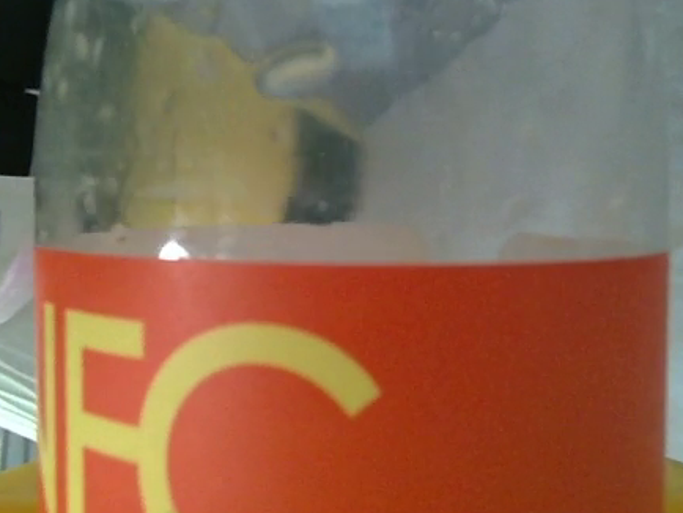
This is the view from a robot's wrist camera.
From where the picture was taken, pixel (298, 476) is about 4.6 cm away.
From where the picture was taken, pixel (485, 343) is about 4.6 cm away.
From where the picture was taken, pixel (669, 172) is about 38.5 cm away.
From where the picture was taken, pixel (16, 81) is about 12.7 cm away.
